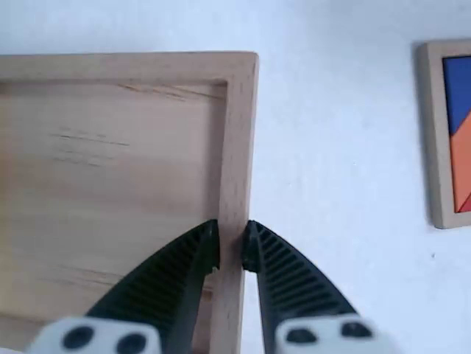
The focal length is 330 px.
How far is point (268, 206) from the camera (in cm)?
20.2
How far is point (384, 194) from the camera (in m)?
0.210
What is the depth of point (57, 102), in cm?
15.4
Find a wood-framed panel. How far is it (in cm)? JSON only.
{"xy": [447, 133], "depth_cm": 20.6}
